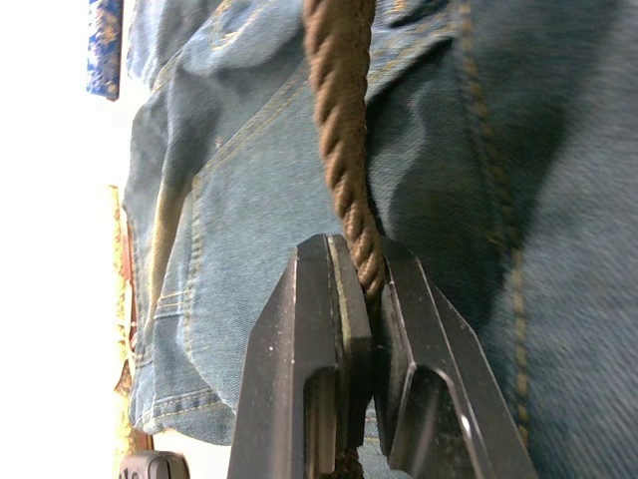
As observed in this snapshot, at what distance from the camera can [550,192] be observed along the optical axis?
0.256 feet

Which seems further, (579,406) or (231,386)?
(231,386)

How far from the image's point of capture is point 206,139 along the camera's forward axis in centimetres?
22.6

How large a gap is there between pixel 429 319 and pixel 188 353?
18.8 cm

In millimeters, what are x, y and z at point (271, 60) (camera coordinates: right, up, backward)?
(-20, 77, -169)

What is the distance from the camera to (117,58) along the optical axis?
1.683 feet

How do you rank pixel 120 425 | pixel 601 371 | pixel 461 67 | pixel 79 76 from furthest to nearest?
pixel 79 76
pixel 120 425
pixel 461 67
pixel 601 371

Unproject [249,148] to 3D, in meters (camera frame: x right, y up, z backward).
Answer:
(-0.033, 0.043, -0.188)

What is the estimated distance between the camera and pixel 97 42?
19.80 inches

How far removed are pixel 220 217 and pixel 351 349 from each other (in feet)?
0.539

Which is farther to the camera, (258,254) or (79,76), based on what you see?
(79,76)

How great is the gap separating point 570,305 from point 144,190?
1.070 feet

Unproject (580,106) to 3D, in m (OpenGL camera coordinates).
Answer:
(0.051, 0.025, -0.075)

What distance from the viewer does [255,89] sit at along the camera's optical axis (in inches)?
7.12

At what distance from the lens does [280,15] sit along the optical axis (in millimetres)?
158

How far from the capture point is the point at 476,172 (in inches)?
3.53

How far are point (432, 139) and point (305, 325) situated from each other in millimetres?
60

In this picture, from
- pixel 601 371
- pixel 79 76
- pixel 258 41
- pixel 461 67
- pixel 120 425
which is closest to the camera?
pixel 601 371

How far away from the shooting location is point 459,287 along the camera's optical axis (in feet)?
0.299

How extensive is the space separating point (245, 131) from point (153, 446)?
1.068 feet

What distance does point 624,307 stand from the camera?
0.067 m

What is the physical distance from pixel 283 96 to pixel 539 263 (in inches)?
4.85

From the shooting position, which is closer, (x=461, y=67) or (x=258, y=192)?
(x=461, y=67)
